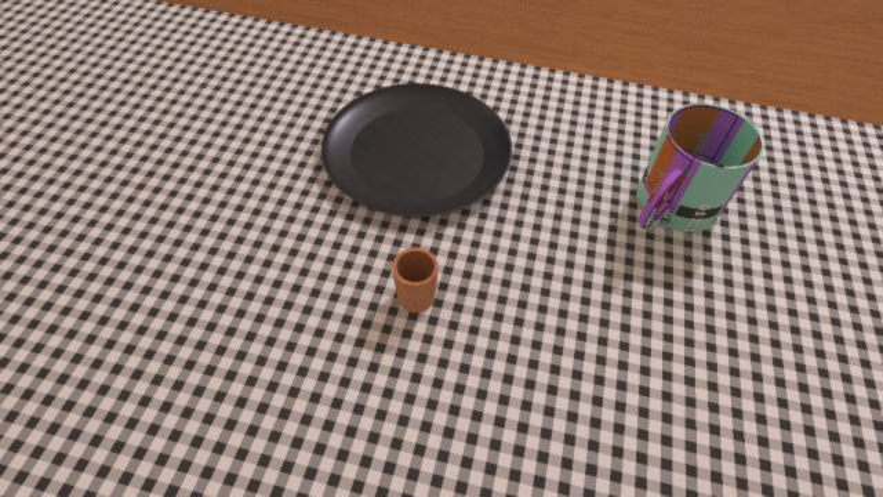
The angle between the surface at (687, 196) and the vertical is 1 deg.
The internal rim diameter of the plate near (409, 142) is 6 in.
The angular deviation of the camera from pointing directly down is 36 deg.
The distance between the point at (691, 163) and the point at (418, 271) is 8 in.
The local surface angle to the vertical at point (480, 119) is 69 deg.
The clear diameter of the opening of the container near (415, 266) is 1 in.
